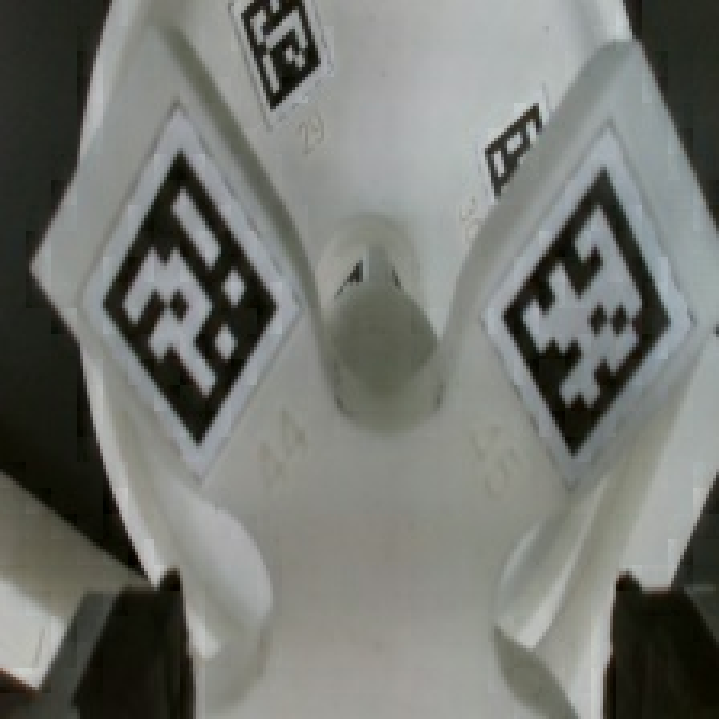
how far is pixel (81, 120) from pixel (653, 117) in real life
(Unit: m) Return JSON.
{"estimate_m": 0.181}
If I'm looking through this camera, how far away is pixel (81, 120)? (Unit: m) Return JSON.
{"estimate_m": 0.182}
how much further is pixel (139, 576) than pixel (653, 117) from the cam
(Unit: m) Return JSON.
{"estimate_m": 0.139}
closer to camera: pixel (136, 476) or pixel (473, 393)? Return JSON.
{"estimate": "pixel (473, 393)"}
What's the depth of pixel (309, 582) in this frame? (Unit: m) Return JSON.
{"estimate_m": 0.090}
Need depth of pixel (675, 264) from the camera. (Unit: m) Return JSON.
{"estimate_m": 0.080}
